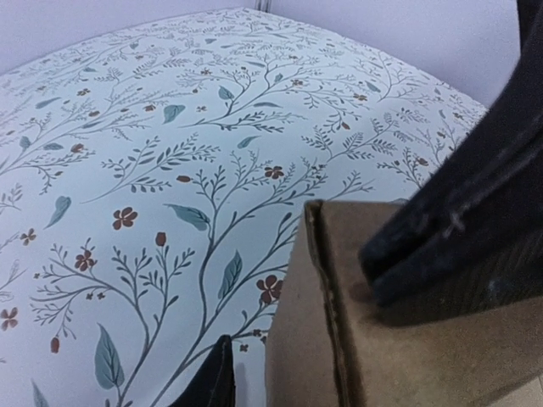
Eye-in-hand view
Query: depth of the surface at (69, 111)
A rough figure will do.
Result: approx. 0.23 m
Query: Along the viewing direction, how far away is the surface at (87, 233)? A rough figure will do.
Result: approx. 0.15 m
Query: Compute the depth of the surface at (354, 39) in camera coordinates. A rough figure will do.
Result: approx. 0.56 m
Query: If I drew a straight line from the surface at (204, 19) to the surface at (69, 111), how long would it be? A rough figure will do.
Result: approx. 0.39 m
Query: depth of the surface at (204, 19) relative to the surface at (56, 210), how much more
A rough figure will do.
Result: approx. 0.34 m
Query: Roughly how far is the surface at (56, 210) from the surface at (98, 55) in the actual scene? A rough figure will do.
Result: approx. 0.31 m
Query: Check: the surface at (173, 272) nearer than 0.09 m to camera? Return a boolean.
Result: false
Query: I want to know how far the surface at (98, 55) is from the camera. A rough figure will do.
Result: approx. 0.34 m
